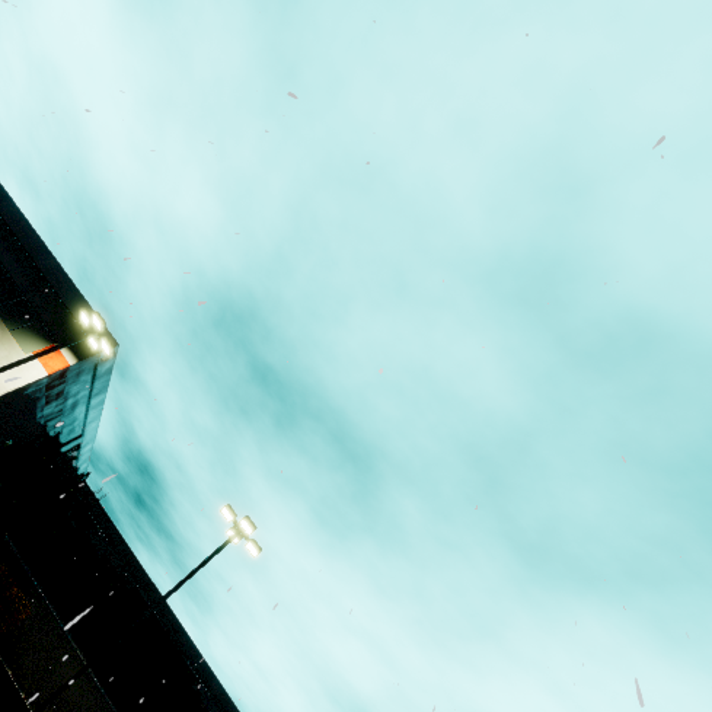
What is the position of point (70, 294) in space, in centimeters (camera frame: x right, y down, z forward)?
(-1486, -328, 2293)

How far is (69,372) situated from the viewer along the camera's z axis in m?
21.8

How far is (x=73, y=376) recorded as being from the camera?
22932 mm

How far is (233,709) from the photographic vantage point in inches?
1452

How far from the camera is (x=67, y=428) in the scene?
1101 inches

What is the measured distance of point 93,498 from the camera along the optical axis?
3846cm

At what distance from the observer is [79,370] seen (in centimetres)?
2285

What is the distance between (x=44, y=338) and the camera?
2162 centimetres

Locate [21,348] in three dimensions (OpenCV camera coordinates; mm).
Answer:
(-15764, -455, 20794)

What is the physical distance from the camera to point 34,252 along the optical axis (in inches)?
906

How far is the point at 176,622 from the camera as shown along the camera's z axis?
1478 inches
